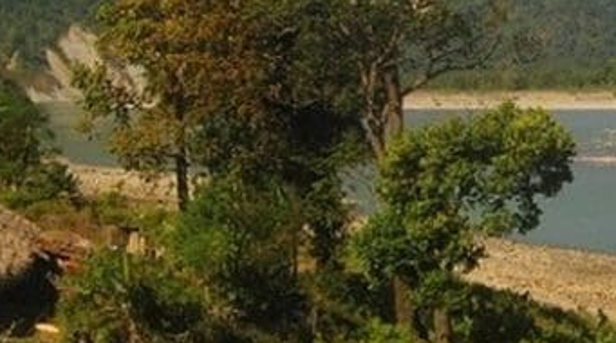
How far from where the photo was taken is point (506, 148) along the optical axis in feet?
62.1

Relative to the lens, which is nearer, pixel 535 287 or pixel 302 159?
pixel 302 159

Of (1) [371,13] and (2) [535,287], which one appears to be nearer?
(1) [371,13]

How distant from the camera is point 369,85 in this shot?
2248 cm

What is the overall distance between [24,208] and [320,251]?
10.2m

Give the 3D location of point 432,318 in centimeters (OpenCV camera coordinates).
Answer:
(200, 236, 2095)

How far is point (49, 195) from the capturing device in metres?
32.8

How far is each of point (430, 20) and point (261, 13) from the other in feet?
9.75

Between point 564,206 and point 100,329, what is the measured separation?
3625 cm

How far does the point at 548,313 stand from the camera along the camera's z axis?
26.8m

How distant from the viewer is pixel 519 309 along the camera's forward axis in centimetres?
2384

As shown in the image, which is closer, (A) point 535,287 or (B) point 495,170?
(B) point 495,170

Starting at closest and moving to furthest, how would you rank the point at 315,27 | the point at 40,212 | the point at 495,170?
the point at 495,170
the point at 315,27
the point at 40,212

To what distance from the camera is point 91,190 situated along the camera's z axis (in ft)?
159

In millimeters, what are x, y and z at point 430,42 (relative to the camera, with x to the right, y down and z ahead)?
(2203, -2326, 23320)

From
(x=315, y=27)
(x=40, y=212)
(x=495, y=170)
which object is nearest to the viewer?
(x=495, y=170)

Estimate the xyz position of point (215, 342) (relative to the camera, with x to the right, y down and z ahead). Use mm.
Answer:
(-1380, 2595, 20422)

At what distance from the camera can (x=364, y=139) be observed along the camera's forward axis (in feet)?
77.4

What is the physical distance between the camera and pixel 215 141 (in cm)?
2268

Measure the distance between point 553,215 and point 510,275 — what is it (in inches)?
597

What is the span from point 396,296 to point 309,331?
4.86ft

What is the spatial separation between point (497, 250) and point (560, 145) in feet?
74.0

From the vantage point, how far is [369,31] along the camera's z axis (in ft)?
73.5
